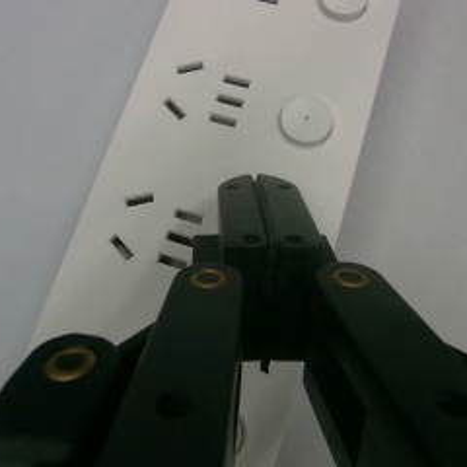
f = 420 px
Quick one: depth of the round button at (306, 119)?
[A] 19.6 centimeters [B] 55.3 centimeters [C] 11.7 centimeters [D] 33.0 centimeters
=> C
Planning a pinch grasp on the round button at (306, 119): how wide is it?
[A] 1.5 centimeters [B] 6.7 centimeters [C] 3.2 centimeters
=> A
